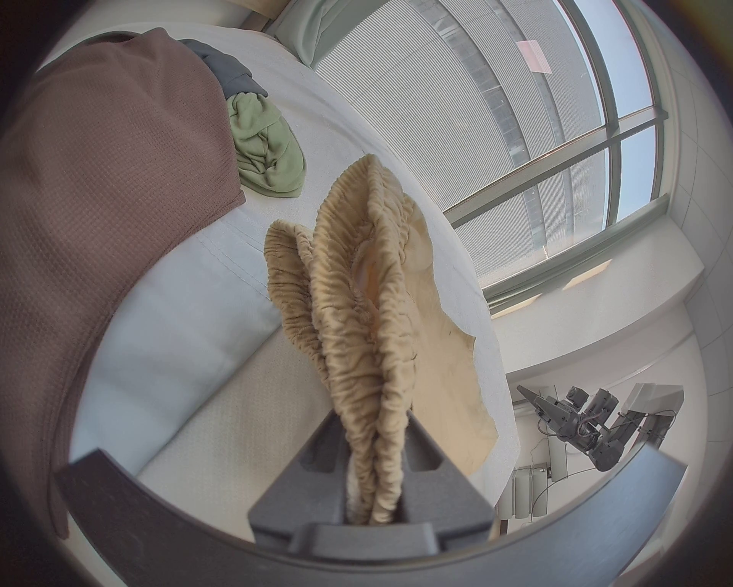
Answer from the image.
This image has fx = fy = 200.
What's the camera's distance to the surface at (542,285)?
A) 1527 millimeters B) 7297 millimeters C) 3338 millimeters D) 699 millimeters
A) 1527 millimeters
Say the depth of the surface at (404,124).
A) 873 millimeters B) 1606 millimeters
A) 873 millimeters
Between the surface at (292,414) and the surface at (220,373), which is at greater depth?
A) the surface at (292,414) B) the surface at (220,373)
A) the surface at (292,414)
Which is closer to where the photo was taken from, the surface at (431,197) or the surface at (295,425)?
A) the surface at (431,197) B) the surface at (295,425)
B) the surface at (295,425)
